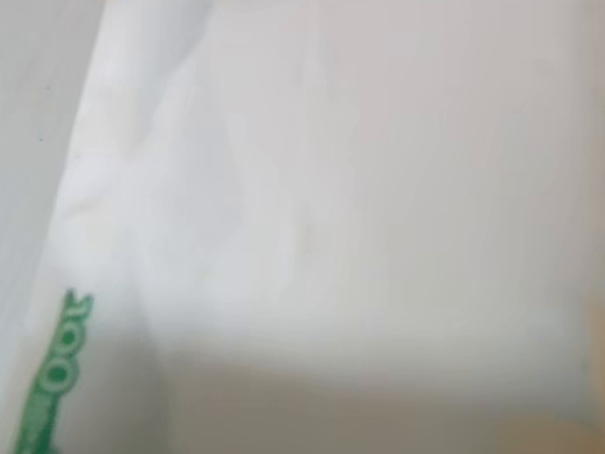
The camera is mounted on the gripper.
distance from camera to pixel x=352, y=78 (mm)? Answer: About 84 mm
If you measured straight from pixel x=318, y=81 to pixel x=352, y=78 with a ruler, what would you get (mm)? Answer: About 5 mm
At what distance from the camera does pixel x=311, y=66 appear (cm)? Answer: About 8.6 cm
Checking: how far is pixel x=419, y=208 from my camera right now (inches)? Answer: About 3.1 in
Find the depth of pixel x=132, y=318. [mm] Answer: About 78 mm
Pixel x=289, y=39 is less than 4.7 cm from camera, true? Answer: No
